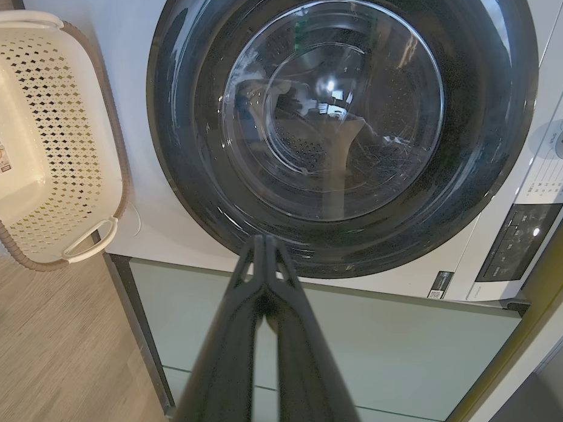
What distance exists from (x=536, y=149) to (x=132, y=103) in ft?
1.843

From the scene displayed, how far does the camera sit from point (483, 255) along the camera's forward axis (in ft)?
1.538

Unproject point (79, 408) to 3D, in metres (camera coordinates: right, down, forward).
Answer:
(-0.447, 0.439, 0.627)

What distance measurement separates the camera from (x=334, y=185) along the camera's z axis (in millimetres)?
467

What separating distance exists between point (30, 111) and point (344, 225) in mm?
525

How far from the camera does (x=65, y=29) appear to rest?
0.344 m

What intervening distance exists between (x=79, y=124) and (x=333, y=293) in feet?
1.711

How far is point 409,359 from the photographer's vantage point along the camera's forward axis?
61.3 centimetres

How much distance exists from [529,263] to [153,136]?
0.611 meters

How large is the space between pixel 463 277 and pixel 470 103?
27.8 cm

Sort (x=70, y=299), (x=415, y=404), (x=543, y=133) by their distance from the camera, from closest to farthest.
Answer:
(x=543, y=133) → (x=70, y=299) → (x=415, y=404)

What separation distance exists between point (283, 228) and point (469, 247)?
28.4 cm

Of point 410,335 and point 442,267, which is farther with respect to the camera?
point 410,335

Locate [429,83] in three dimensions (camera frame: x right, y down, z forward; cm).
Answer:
(18.6, -16.1, 37.5)

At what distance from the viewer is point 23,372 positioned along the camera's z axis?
0.483m

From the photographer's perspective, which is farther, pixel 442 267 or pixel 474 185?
pixel 442 267

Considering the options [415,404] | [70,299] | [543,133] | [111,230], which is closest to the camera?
[543,133]

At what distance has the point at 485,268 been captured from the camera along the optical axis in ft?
1.575

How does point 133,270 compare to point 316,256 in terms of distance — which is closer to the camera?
point 316,256

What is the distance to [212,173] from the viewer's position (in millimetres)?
449

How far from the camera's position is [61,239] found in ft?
1.339

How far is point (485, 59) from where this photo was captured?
326 millimetres

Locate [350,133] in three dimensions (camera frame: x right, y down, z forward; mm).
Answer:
(98, -112, 429)
